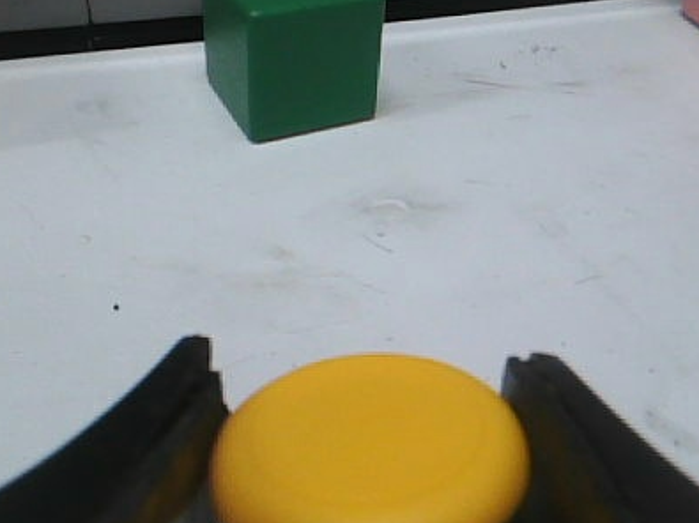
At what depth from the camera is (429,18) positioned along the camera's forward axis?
0.385 m

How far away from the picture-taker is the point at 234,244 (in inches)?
10.19

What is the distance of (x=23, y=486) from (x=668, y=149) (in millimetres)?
281

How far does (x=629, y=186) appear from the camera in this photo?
294mm

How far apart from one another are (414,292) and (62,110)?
0.481ft

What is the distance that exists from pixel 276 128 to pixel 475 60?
0.102m

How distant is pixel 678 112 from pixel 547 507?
269 mm

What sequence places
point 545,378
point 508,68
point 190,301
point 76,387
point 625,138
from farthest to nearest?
1. point 508,68
2. point 625,138
3. point 190,301
4. point 76,387
5. point 545,378

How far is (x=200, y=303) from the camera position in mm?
240

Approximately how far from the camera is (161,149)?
293 millimetres

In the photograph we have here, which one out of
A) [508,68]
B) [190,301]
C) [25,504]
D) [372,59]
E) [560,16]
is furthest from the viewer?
[560,16]

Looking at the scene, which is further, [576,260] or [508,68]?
[508,68]

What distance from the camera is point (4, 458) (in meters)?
0.199

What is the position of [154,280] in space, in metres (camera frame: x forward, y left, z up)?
(0.246, 0.054, -0.005)

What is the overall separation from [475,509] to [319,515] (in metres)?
0.017

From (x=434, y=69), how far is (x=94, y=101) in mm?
131

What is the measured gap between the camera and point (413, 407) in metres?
0.108

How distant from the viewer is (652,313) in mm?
247

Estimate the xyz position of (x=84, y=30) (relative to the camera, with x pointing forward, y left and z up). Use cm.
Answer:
(34.8, 10.6, 9.2)

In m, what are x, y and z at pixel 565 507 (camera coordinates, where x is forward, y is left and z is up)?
(0.095, -0.023, -0.026)

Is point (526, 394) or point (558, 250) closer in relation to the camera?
point (526, 394)

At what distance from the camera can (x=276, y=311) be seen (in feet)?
0.784
